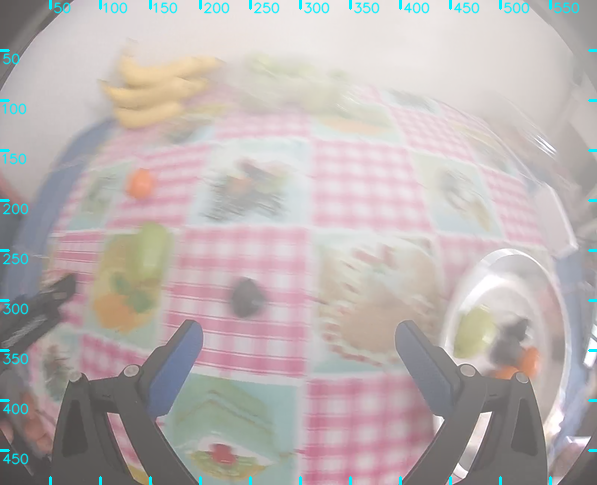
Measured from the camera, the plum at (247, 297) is 15.6 centimetres away.
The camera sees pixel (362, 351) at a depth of 15.8 centimetres.
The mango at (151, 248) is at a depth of 16.5 centimetres.
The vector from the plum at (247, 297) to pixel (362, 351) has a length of 9.5 centimetres.
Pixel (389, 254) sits 18.9 centimetres from the camera.
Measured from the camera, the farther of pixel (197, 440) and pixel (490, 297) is pixel (490, 297).
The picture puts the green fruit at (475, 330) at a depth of 12.7 centimetres.
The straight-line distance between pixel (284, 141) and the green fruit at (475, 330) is 27.0 centimetres.
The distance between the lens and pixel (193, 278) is 18.3 centimetres.
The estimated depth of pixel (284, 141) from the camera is 24.5 centimetres.
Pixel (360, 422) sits 13.5 centimetres from the camera.
